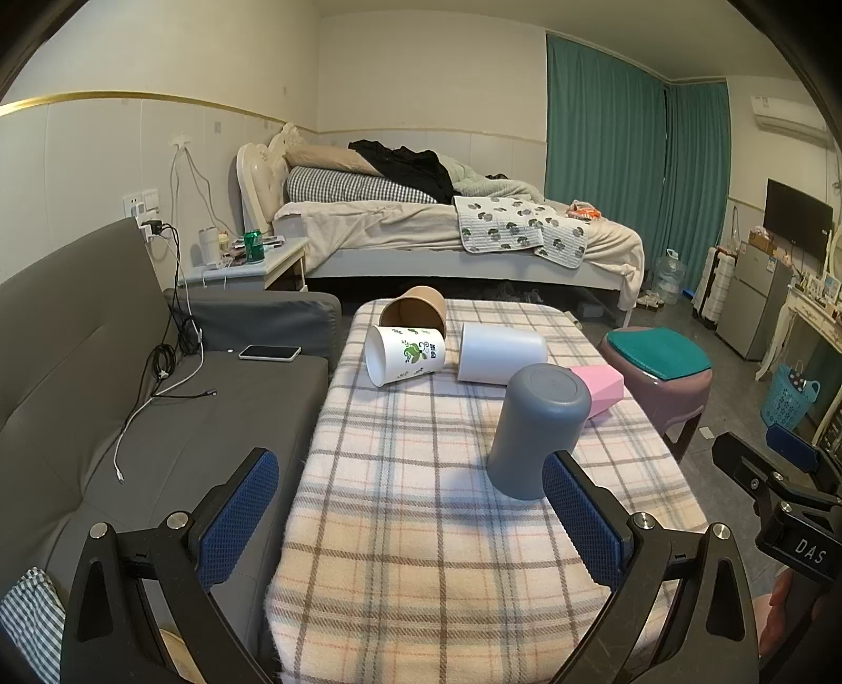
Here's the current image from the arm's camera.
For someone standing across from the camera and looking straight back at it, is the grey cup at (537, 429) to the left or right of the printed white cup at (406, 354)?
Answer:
Left
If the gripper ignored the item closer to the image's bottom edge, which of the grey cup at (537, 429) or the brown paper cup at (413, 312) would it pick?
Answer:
The brown paper cup
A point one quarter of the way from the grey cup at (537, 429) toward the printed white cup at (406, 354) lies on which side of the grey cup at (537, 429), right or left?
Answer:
Left
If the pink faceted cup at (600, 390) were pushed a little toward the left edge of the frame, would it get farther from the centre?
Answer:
No
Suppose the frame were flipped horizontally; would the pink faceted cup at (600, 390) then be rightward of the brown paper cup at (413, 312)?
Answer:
No
